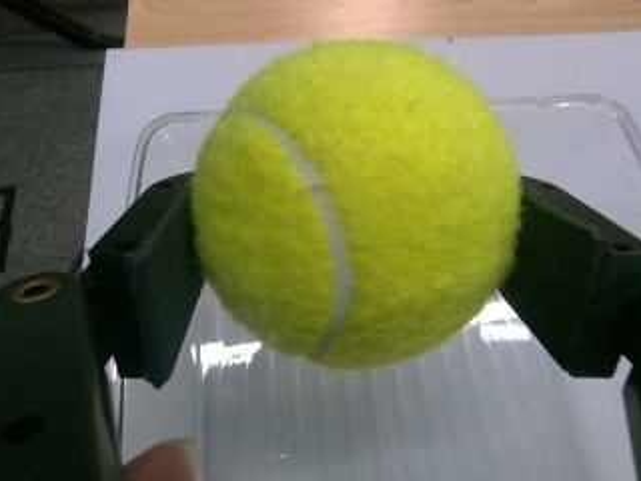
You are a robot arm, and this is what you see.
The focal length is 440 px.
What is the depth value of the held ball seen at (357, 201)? approximately 0.074 m
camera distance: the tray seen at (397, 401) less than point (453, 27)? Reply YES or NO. YES
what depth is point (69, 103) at approximately 1.060 m
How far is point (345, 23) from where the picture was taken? approximately 0.295 m
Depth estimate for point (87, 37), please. approximately 1.081 m
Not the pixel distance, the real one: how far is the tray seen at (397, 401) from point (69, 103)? approximately 1.173 m
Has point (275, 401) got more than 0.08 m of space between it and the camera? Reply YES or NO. YES
